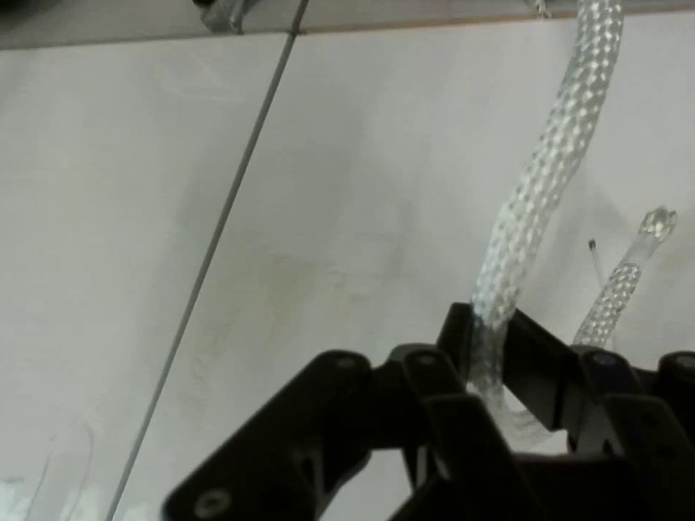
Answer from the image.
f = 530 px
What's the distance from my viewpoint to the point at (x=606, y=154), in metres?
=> 0.344 m
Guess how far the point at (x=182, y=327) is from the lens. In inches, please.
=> 14.4 in
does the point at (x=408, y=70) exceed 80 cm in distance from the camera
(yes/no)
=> no
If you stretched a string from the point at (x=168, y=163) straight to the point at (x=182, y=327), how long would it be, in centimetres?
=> 15.3 cm
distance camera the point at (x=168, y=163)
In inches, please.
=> 17.7 in
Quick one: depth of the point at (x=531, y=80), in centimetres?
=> 39.3 cm
